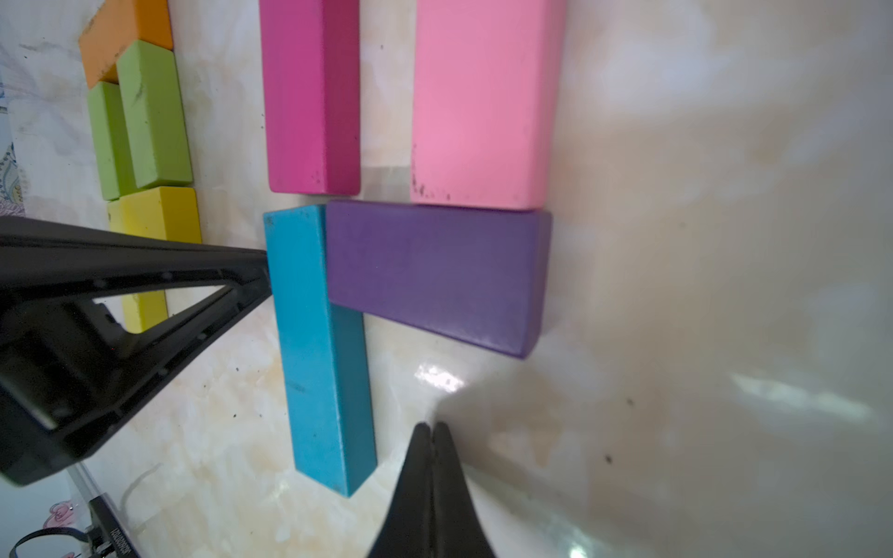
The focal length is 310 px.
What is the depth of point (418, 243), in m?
0.077
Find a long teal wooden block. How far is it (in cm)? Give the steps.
Position in the image: (321, 330)
Opposite edges: (304, 207), (342, 494)
Apparent span = √((342 − 304)² + (494 − 207)²) = 290 px
Actual span ≈ 8.8 cm
Depth = focal length × actual span ÷ apparent span = 310 × 8.8 ÷ 290 = 9.4 cm
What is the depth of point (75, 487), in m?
0.387
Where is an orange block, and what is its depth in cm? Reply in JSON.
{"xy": [125, 20], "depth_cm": 15.0}
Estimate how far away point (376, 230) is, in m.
0.083
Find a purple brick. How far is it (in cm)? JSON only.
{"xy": [444, 270], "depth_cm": 7.4}
